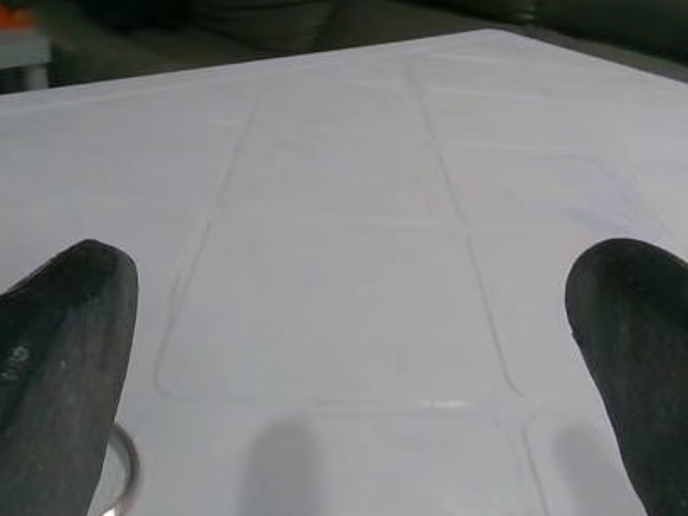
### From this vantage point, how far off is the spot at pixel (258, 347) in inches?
8.4 in.

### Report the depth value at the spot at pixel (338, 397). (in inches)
7.9 in.

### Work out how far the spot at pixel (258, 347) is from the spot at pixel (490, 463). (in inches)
3.0 in.

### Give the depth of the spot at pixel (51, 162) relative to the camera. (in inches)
11.8 in.

